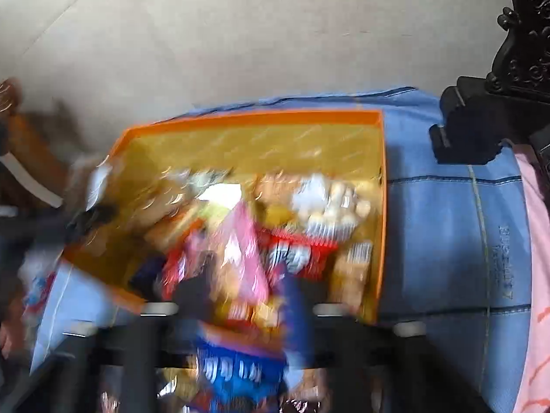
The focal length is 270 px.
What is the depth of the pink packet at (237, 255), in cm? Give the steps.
True size ~ 7.7 cm
Opposite edges: (234, 207), (240, 299)
Apparent size = sqrt((240 - 234)**2 + (299 - 207)**2) = 92 px
Distance = focal length * true size / apparent size = 270 * 7.7 / 92 = 22.6 cm
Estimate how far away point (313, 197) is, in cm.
20.7
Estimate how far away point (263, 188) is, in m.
0.344
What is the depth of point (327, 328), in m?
0.074
